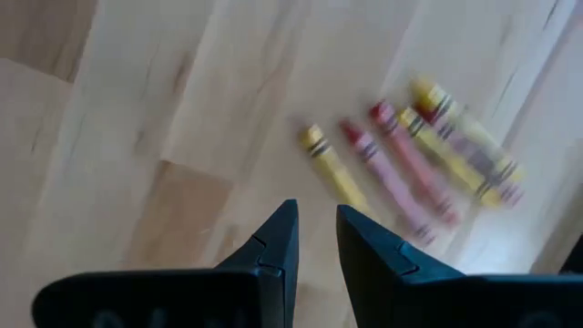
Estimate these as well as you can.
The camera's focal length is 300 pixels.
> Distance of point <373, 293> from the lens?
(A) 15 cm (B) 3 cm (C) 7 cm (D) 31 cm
(C)
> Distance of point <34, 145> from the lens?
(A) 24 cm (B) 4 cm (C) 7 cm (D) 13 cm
(D)
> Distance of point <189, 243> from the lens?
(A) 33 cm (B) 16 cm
(B)
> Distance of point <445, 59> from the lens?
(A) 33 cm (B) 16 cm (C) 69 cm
(B)
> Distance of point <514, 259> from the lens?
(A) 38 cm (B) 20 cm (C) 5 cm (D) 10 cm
(B)
